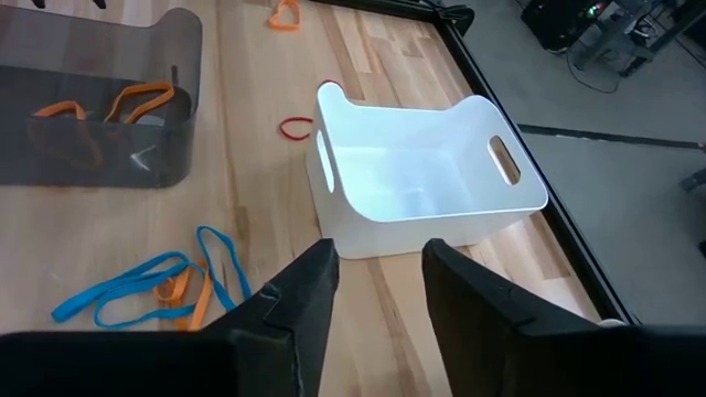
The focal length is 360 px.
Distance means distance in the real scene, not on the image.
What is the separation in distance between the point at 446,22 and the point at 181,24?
0.44 metres

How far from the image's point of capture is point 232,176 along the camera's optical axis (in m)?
0.32

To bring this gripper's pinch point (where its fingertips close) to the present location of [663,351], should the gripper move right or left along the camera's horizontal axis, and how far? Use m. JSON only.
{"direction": "right", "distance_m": 0.021}

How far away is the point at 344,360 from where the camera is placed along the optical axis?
0.27m

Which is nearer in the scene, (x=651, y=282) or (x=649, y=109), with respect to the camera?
(x=651, y=282)

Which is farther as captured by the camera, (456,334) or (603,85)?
(603,85)

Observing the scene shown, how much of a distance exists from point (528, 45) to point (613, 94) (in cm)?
79.0

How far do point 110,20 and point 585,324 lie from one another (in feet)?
1.59

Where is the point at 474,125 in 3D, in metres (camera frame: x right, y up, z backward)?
(0.131, 0.077, -0.385)

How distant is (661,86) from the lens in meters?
3.29

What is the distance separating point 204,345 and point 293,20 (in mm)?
519

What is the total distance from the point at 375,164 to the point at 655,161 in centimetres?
296.8

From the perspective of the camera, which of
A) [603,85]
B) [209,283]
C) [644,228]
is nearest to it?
[209,283]

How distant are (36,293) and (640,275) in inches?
89.17

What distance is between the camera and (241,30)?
0.44 m

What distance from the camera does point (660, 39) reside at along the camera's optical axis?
301.5 cm

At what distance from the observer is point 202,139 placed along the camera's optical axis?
332 mm

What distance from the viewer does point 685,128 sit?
2.94 m

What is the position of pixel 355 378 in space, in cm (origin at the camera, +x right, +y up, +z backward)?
(0.2, -13.2, -26.1)

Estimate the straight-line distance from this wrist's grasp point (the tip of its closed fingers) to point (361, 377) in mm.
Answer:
191

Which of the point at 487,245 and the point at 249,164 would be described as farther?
the point at 487,245

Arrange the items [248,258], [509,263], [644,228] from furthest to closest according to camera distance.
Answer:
[644,228]
[509,263]
[248,258]

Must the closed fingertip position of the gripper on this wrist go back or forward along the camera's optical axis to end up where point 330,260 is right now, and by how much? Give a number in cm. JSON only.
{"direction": "back", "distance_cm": 1.9}

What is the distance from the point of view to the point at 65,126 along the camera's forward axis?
0.21 metres

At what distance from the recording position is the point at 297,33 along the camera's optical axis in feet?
1.54

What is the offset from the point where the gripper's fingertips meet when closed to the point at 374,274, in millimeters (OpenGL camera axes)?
(8, -48, -203)

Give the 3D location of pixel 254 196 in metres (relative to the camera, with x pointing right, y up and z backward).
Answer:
(-0.086, 0.000, -0.316)
